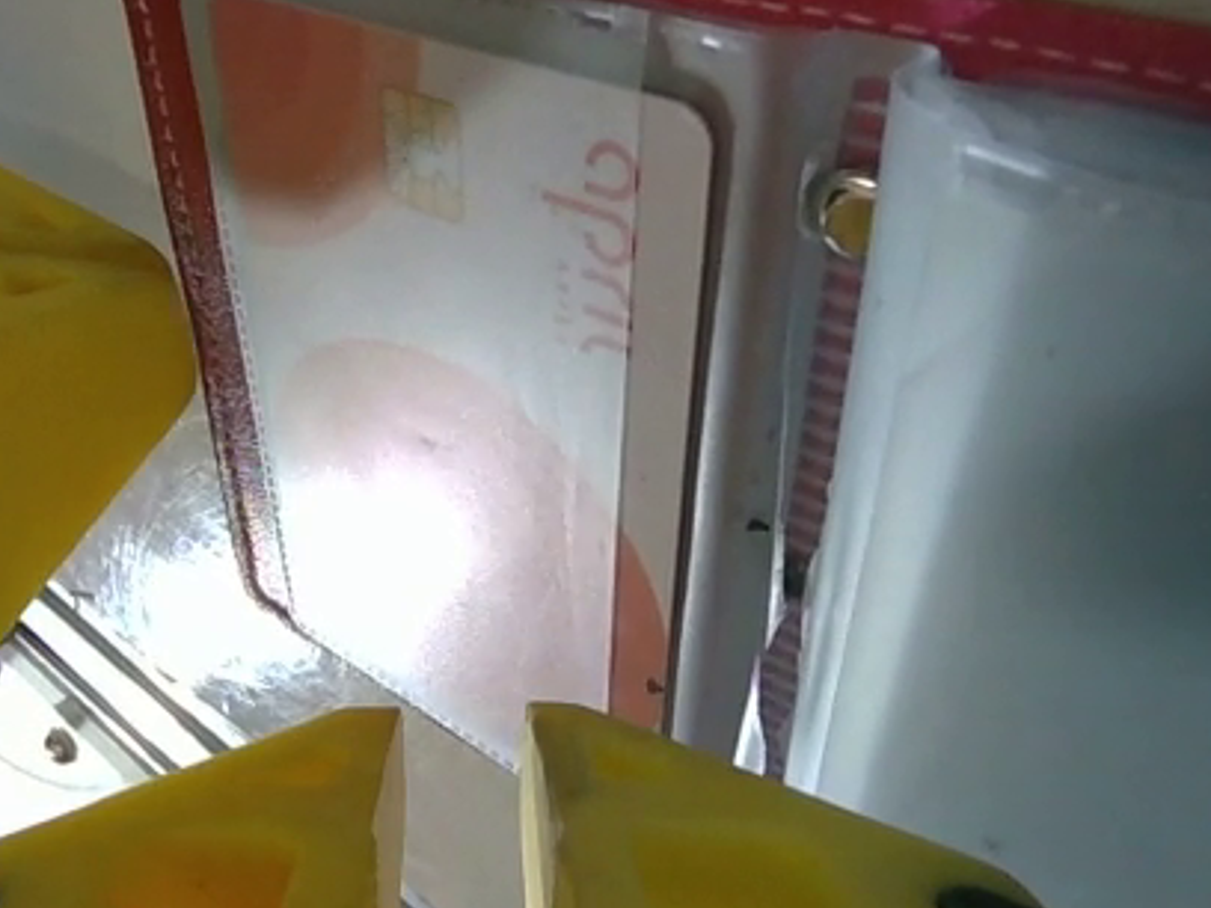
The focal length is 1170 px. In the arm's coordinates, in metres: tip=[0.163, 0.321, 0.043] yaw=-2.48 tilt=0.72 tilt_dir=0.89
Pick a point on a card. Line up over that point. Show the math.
Card: pixel (455, 408)
Spot straight below the gripper: (640, 587)
Error right in the image ≈ -0.022 m
Error up in the image ≈ 0.011 m
Image right, in the arm's axes = (cos(yaw), sin(yaw)) = (cos(-2.48), sin(-2.48)) = (-0.789, -0.614)
Image up, in the arm's axes = (-sin(yaw), cos(yaw)) = (0.614, -0.789)
Move = error right * image right + error up * image up = -0.022 * (-0.789, -0.614) + 0.011 * (0.614, -0.789) = (0.024, 0.005) m
Goal = tip + move = (0.163, 0.321) + (0.024, 0.005) = (0.187, 0.326) m
Distance to move = sqrt(0.024^2 + 0.005^2) = 0.025 m
Lined up to begin with (within 0.02 m)? 0.025 >= 0.02, so no
